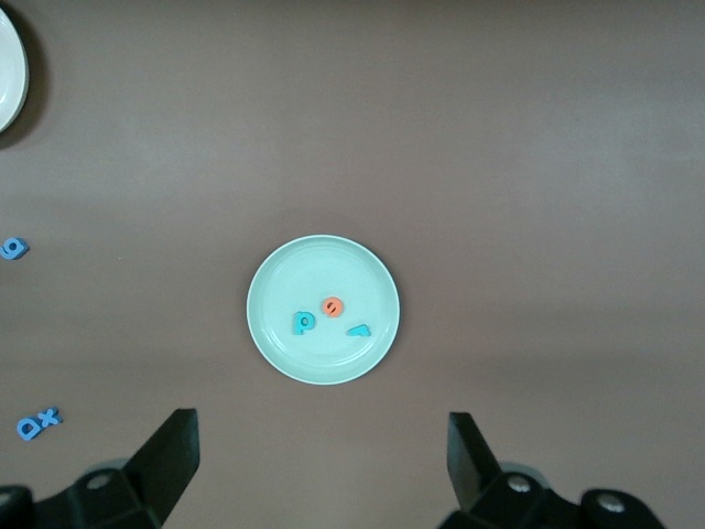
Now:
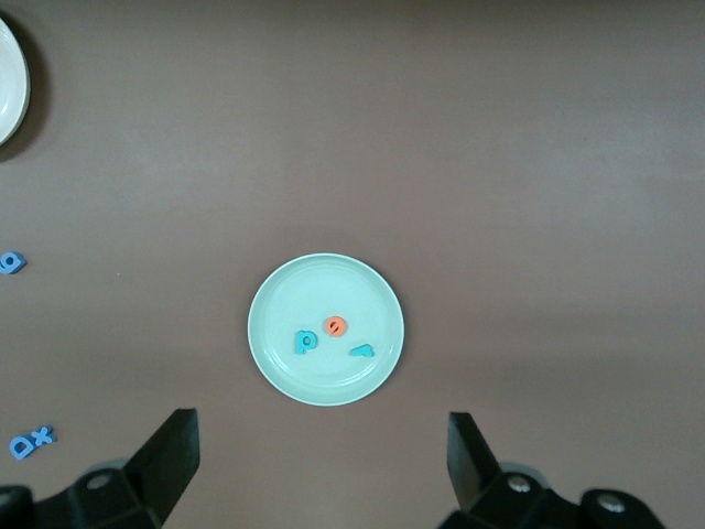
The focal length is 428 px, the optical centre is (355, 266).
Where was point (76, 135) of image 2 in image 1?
[75, 121]
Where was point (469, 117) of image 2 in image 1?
[462, 99]
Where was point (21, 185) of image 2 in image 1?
[22, 172]
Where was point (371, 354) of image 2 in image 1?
[368, 334]
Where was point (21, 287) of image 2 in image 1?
[24, 272]
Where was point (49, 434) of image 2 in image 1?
[54, 416]
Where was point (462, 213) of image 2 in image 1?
[455, 194]
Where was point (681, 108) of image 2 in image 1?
[671, 88]
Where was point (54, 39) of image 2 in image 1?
[51, 26]
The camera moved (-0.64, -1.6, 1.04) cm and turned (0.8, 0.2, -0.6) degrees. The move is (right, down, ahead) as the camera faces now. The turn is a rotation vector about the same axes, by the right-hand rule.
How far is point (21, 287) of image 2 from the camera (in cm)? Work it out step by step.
In image 1: (24, 272)
Lens distortion: small
Without the rotation = (24, 272) rotated by (-0.8, -0.2, 0.6) degrees = (21, 275)
Shift in y = 275 - 287 = -12 px
Pixels from centre = 275 - 266 = 9 px
Depth = (focal length × move down - pixels from centre × move ahead) / shift = (428 × (-1.6) - 9 × 1.04) / (-12) = (-684.8 - 9.36) / (-12) = -694.16 / (-12) = 57.8 cm
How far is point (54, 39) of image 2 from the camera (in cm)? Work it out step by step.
In image 1: (51, 26)
Lens distortion: small
Without the rotation = (51, 26) rotated by (-0.8, -0.2, 0.6) degrees = (54, 30)
Shift in y = 30 - 39 = -9 px, too small to triangulate
Depth ≈ 53.9 cm
